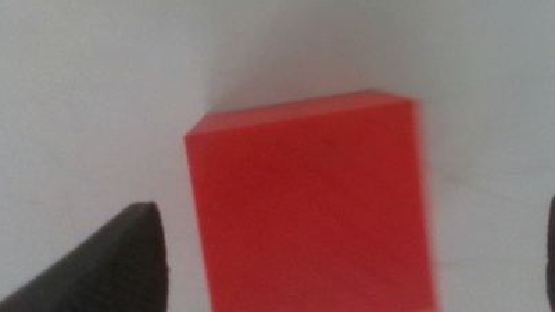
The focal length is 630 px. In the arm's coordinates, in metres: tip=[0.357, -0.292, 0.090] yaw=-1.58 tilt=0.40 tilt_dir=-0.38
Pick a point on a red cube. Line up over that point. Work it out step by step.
Red cube: at (310, 210)
Going straight down, the gripper lands at: (347, 209)
Error right in the picture ≈ -0.009 m
Error up in the picture ≈ 0.000 m
Picture right, in the arm's axes = (cos(yaw), sin(yaw)) = (cos(-1.58), sin(-1.58)) = (-0.009, -1.000)
Picture up, in the arm's axes = (-sin(yaw), cos(yaw)) = (1.000, -0.009)
Move = error right × picture right + error up × picture up = -0.009 × (-0.009, -1.000) + 0.000 × (1.000, -0.009) = (0.000, 0.009) m
Goal = tip + move = (0.357, -0.292) + (0.000, 0.009) = (0.357, -0.283) m
Length of the move = √(0.000² + 0.009²) = 0.009 m
Already lined up (within 0.02 m)? 0.009 < 0.02, so yes
